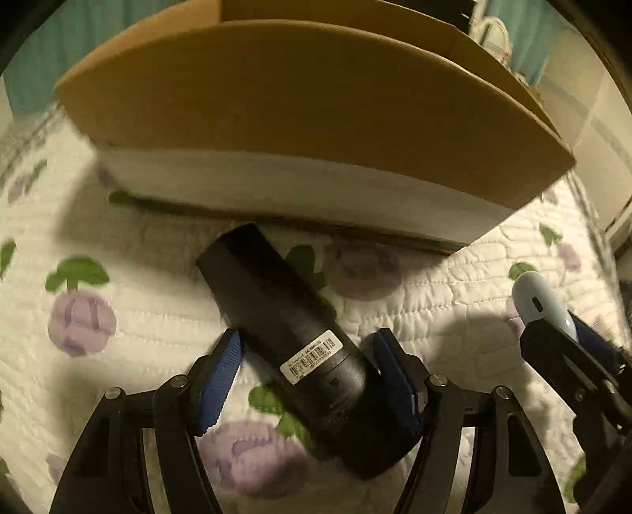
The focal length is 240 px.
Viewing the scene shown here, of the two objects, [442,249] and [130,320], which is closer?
[130,320]

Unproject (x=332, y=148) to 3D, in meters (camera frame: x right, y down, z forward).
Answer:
(0.008, -0.038, 0.069)

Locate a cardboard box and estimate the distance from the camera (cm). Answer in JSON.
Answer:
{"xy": [300, 103], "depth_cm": 5.4}

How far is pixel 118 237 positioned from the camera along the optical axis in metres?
0.108

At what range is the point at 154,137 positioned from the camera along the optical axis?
6.5 centimetres

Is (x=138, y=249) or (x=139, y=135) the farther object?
(x=138, y=249)

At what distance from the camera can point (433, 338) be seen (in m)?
0.105

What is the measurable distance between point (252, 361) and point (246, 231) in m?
0.063

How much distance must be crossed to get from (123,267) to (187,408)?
84mm

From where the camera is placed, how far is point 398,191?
0.082 metres

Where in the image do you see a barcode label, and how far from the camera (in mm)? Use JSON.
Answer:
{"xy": [312, 357], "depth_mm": 93}

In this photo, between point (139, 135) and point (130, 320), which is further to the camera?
point (130, 320)

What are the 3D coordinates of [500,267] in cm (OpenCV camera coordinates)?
(12.7, -0.2, 12.2)

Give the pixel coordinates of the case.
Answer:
[539, 305]

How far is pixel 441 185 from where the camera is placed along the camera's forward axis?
0.242 ft

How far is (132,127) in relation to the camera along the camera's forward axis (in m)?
0.059

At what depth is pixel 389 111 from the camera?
5.2 cm

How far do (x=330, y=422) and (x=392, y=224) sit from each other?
0.090m

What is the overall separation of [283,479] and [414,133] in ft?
0.445

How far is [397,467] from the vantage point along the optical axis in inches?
3.06
